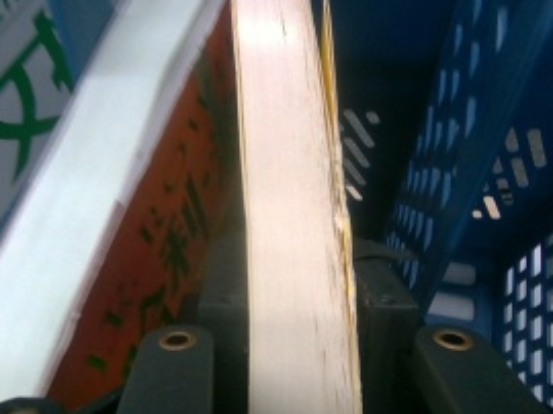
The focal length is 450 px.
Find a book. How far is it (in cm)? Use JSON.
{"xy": [89, 277], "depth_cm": 7.4}
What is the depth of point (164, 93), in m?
0.089
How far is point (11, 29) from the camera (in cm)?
13.1
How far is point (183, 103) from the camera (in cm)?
9.3
